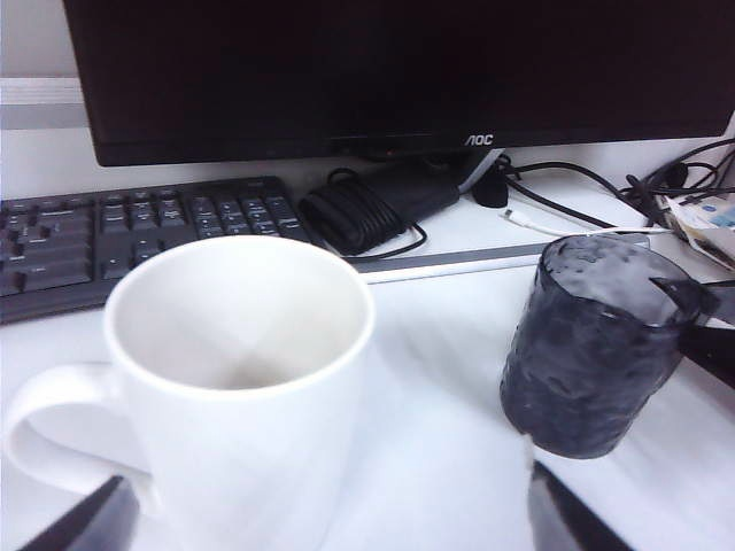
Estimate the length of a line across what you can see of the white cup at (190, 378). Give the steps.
Real span ≈ 11.3 cm
Opposite edges: (157, 514), (226, 238)
Apparent span = √((226 − 157)² + (514 − 238)²) = 284 px
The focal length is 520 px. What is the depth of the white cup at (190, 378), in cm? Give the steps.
Distance = focal length × real span ÷ apparent span = 520 × 11.3 ÷ 284 = 20.7 cm
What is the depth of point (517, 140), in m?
0.426
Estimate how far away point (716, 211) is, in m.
0.609
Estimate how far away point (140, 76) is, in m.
0.309
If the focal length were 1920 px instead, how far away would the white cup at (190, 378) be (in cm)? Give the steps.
Distance = focal length × real span ÷ apparent span = 1920 × 11.3 ÷ 284 = 76.4 cm
